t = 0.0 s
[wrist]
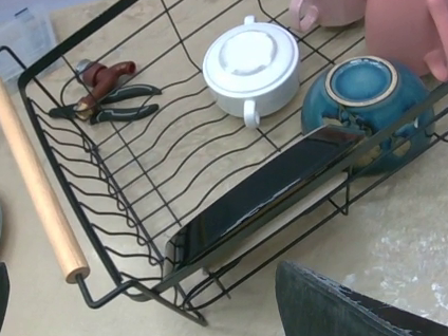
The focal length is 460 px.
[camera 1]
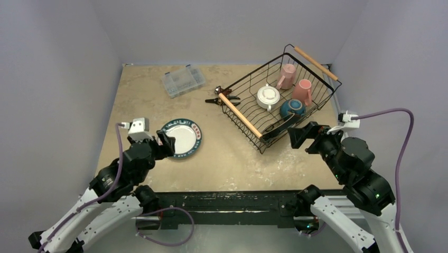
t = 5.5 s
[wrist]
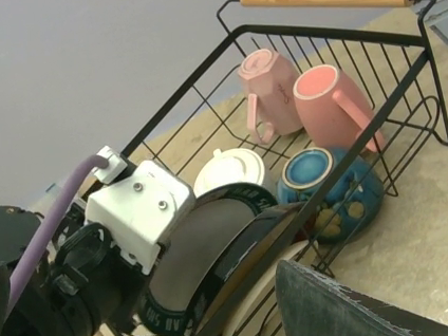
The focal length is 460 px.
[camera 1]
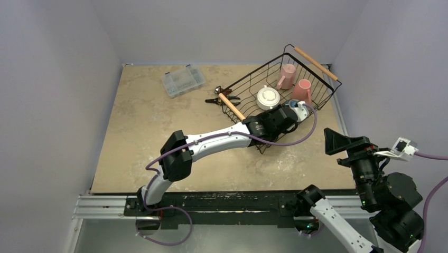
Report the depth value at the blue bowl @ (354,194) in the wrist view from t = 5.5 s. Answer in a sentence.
The estimated depth of the blue bowl @ (354,194) in the wrist view from t = 5.5 s from the camera is 525 millimetres.

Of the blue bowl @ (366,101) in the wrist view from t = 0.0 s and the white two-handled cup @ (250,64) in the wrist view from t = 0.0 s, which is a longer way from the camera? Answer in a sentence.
Checking the blue bowl @ (366,101) in the wrist view from t = 0.0 s against the white two-handled cup @ (250,64) in the wrist view from t = 0.0 s, the farther from the camera turns out to be the white two-handled cup.

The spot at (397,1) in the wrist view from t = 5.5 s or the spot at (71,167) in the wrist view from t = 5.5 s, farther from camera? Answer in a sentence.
Of the spot at (397,1) in the wrist view from t = 5.5 s and the spot at (71,167) in the wrist view from t = 5.5 s, the more distant from the viewpoint is the spot at (71,167) in the wrist view from t = 5.5 s.

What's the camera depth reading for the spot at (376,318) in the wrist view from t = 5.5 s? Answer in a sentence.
The distance between the lens and the spot at (376,318) in the wrist view from t = 5.5 s is 96 millimetres.

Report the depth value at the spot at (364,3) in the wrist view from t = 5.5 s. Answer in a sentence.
The picture puts the spot at (364,3) in the wrist view from t = 5.5 s at a depth of 514 millimetres.

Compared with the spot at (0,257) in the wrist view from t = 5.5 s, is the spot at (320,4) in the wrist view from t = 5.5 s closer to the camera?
no

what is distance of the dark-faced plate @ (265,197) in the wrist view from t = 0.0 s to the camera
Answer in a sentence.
The picture puts the dark-faced plate @ (265,197) in the wrist view from t = 0.0 s at a depth of 307 millimetres.

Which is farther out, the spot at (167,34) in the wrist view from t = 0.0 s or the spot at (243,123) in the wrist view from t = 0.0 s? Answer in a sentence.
Of the spot at (167,34) in the wrist view from t = 0.0 s and the spot at (243,123) in the wrist view from t = 0.0 s, the one with the larger depth is the spot at (167,34) in the wrist view from t = 0.0 s.

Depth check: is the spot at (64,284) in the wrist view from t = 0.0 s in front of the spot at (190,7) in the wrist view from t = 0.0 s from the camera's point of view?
yes

